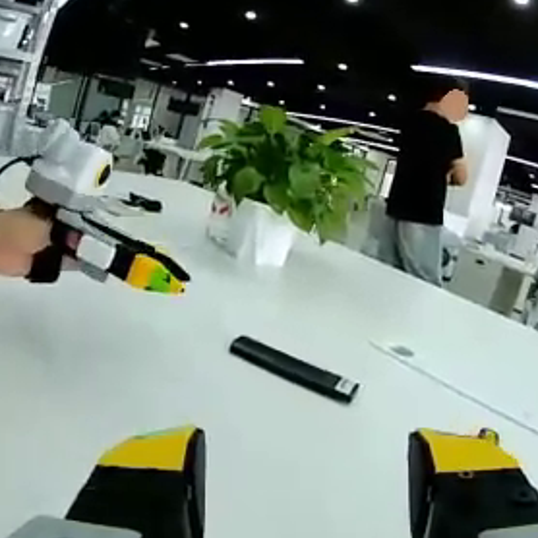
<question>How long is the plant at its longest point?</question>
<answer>approximately 35.4 centimetres</answer>
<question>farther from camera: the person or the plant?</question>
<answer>the person</answer>
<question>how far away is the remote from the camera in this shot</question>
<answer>approximately 43.8 centimetres</answer>
